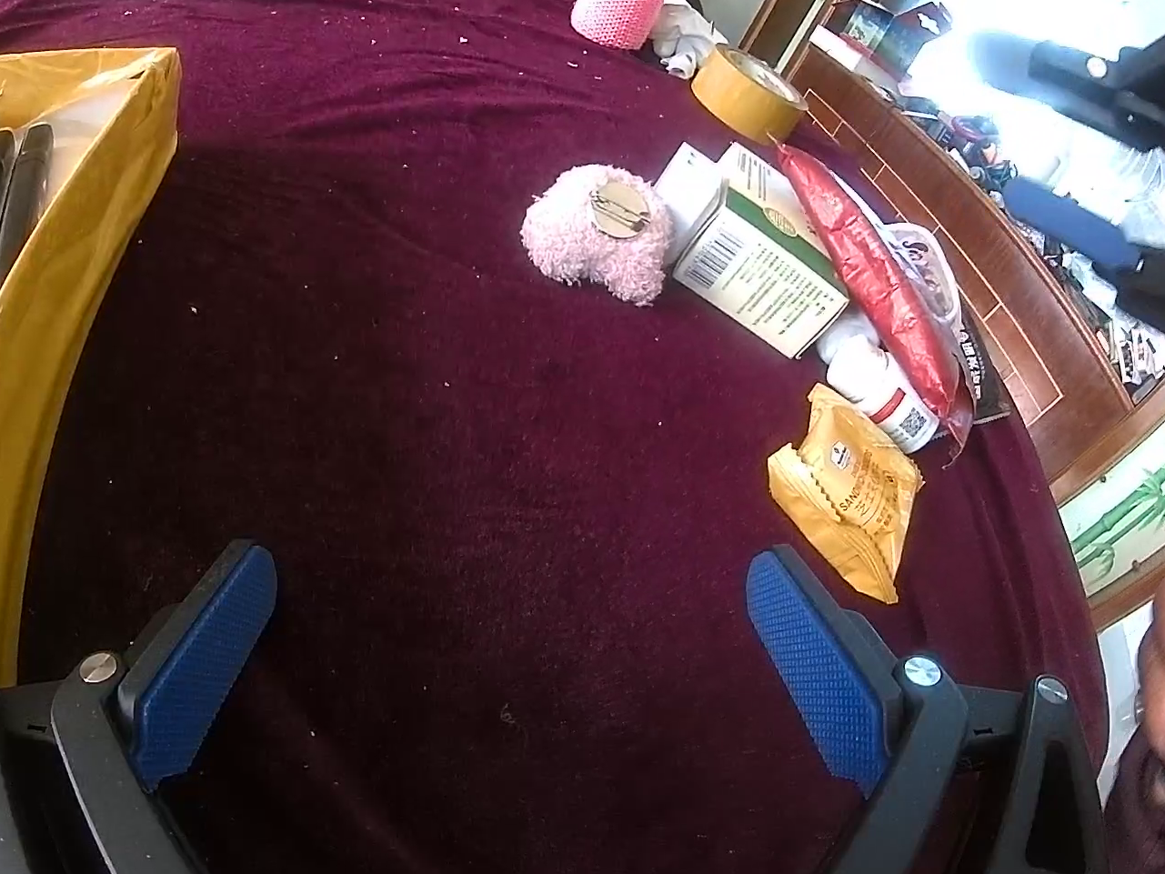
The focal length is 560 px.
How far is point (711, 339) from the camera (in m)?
0.213
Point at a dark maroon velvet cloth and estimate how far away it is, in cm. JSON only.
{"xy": [507, 722], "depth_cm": 10.7}
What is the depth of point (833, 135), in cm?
103.0
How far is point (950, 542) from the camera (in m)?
0.195
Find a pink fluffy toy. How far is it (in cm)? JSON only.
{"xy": [597, 226], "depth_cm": 19.2}
